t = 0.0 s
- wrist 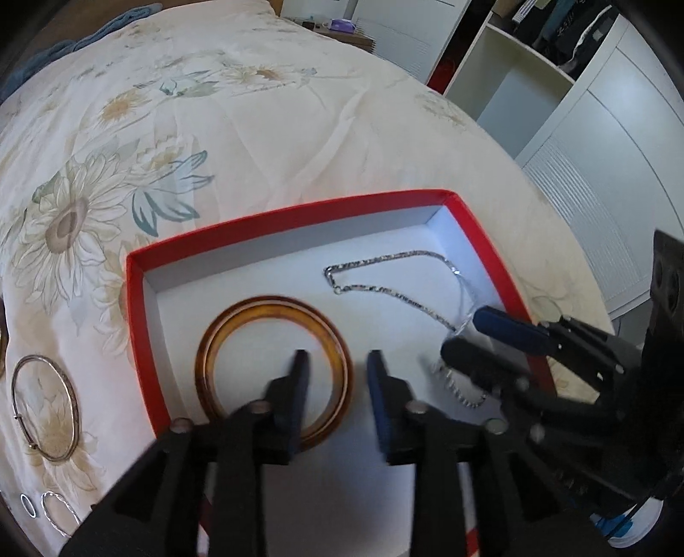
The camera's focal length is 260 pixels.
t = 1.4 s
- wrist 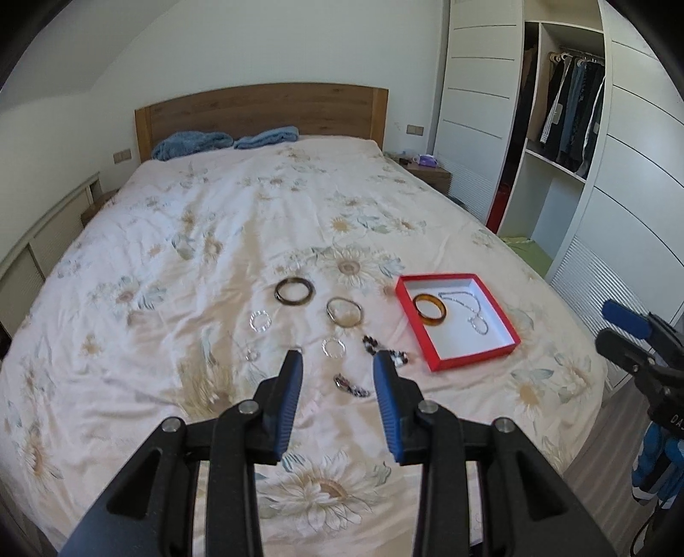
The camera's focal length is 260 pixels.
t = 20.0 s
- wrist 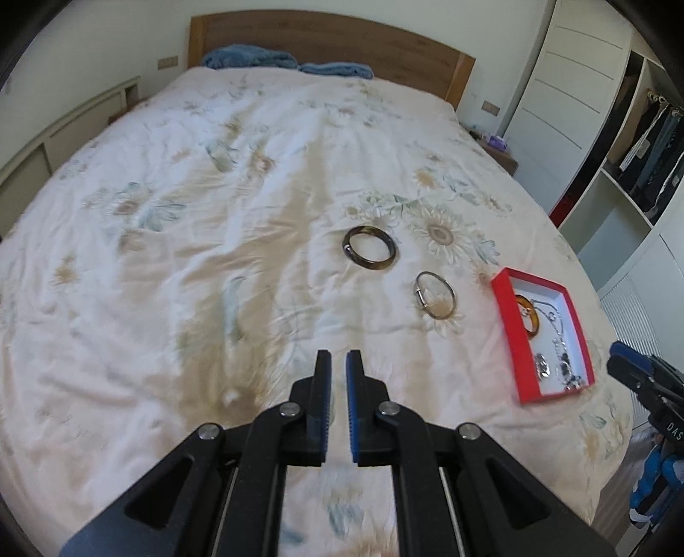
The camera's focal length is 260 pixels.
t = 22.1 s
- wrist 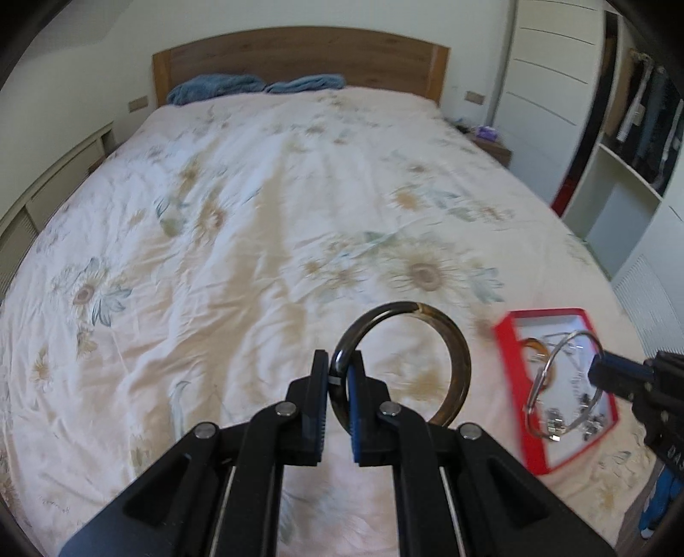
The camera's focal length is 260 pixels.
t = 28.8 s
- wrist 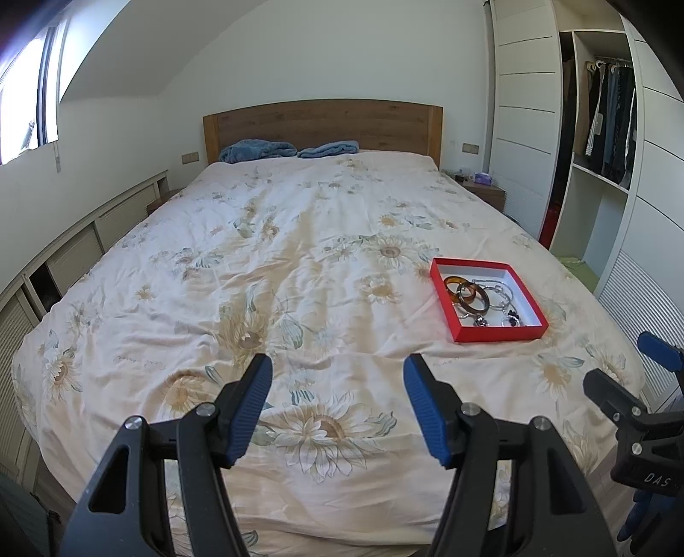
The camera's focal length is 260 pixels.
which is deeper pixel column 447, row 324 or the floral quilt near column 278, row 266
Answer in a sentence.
Between the floral quilt near column 278, row 266 and pixel column 447, row 324, the one that lies farther from the camera is the floral quilt near column 278, row 266.

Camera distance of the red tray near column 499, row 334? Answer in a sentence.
Relative to the camera, the red tray near column 499, row 334 sits at a depth of 380mm.

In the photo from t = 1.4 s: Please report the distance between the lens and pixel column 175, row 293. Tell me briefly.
Pixel column 175, row 293 lies at roughly 474mm from the camera.

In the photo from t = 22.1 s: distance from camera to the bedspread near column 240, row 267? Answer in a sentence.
Looking through the camera, the bedspread near column 240, row 267 is about 312mm away.

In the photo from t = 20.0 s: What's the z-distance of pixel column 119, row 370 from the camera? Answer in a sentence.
Pixel column 119, row 370 has a depth from the camera of 174mm.

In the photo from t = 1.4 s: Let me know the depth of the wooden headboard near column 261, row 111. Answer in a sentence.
The z-distance from the camera to the wooden headboard near column 261, row 111 is 1444mm.

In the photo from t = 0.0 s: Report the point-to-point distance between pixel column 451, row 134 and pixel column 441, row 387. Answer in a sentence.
The segment joining pixel column 451, row 134 and pixel column 441, row 387 has a length of 281mm.

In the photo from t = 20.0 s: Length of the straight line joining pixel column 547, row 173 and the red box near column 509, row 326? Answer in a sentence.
A straight line from pixel column 547, row 173 to the red box near column 509, row 326 would be 1633mm long.

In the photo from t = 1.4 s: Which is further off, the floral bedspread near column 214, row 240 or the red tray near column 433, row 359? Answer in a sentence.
Given the floral bedspread near column 214, row 240 and the red tray near column 433, row 359, the farther one from the lens is the floral bedspread.

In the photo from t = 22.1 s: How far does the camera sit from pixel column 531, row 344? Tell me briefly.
Pixel column 531, row 344 is at a depth of 278mm.

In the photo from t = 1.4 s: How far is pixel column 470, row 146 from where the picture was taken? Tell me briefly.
The depth of pixel column 470, row 146 is 1538mm.

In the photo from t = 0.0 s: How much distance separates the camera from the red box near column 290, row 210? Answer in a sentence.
The camera is separated from the red box near column 290, row 210 by 120mm.

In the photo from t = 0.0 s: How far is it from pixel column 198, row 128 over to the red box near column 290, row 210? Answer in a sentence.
distance from pixel column 198, row 128 to the red box near column 290, row 210 is roughly 156mm

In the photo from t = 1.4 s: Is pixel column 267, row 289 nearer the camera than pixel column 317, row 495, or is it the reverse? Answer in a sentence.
Between pixel column 267, row 289 and pixel column 317, row 495, the one more in the foreground is pixel column 317, row 495.

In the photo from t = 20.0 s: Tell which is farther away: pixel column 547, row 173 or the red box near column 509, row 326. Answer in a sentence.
When pixel column 547, row 173 and the red box near column 509, row 326 are compared by camera distance, the farther is pixel column 547, row 173.

